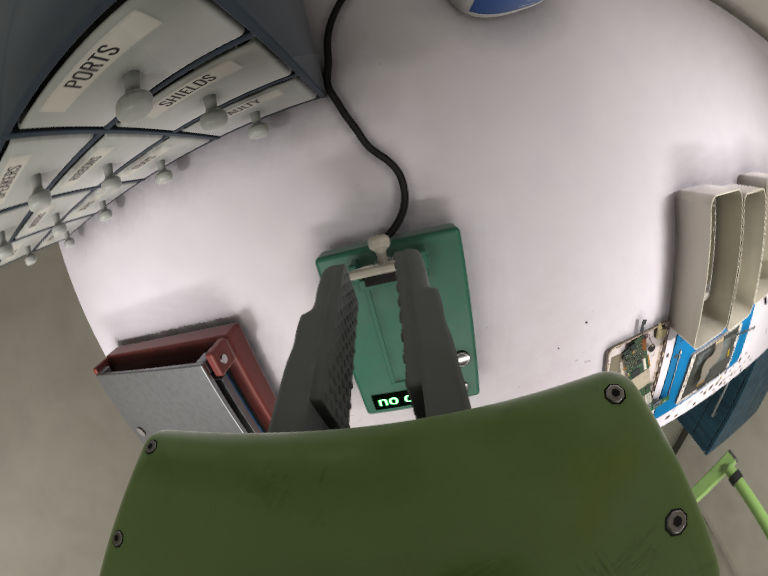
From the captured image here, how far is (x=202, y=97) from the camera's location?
120mm

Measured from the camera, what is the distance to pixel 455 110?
0.662ft

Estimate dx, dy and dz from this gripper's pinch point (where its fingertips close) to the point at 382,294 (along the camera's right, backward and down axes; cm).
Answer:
(0.3, -8.2, 1.7)

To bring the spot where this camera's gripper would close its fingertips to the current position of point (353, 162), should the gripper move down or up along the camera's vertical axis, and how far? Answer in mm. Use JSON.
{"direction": "up", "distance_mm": 85}

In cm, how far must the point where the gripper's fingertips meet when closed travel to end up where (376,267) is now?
1.6

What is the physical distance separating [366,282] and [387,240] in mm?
26

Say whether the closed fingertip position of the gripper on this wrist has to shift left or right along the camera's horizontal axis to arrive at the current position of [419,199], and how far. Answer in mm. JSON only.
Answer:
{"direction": "right", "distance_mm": 32}

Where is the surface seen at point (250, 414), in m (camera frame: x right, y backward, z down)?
(-0.136, -0.270, 0.129)

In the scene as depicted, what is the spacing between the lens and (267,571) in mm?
27

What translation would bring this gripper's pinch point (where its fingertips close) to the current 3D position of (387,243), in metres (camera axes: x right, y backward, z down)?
(0.006, -0.018, -0.012)

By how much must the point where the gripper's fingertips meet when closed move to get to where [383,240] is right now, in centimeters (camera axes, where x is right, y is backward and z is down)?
(0.4, -1.6, -1.3)

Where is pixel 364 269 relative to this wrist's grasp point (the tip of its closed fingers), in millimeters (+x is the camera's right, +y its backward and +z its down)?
(-6, -17, 2)

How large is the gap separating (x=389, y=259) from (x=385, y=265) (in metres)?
0.042

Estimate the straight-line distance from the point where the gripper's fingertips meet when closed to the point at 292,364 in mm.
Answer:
76

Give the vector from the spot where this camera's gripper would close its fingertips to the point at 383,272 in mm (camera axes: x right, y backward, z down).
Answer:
(4, -16, 4)

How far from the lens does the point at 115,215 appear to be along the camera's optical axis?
0.234 m

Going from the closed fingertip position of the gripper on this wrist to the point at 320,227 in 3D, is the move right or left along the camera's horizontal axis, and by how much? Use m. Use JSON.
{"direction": "left", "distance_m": 0.048}

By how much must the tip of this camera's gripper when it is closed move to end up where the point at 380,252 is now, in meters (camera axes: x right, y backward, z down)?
(0.002, -0.020, -0.007)

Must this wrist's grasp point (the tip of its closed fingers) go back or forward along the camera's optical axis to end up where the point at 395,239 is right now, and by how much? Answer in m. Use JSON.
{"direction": "forward", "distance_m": 0.069}
